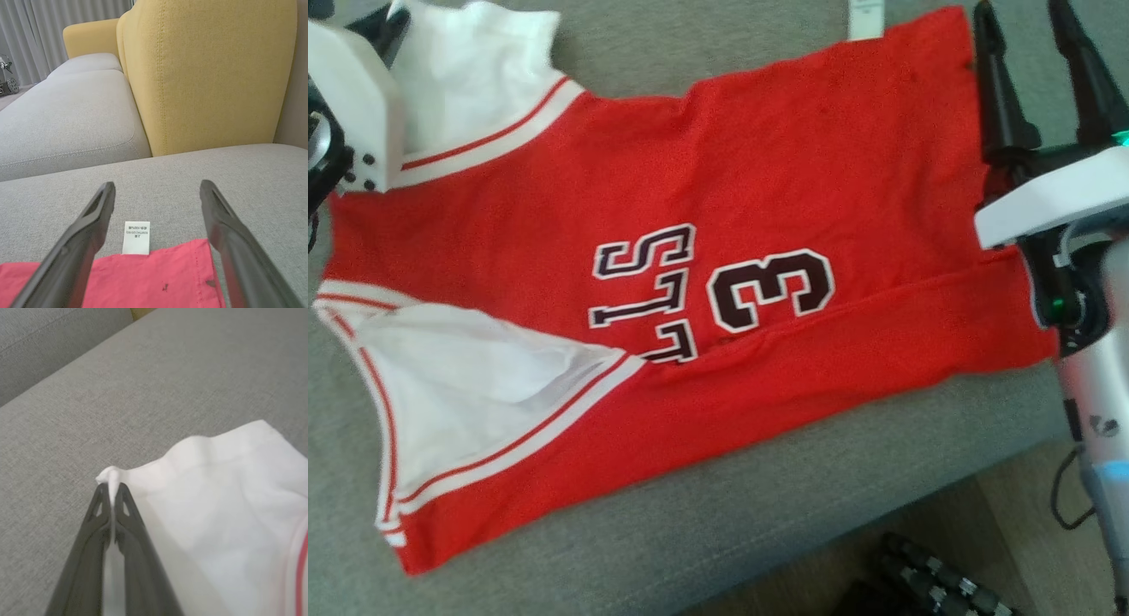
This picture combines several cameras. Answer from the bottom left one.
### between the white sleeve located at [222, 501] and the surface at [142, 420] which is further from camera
the surface at [142, 420]

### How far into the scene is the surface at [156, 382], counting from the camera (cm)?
about 16.4 centimetres

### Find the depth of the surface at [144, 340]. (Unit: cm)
about 19.8 centimetres

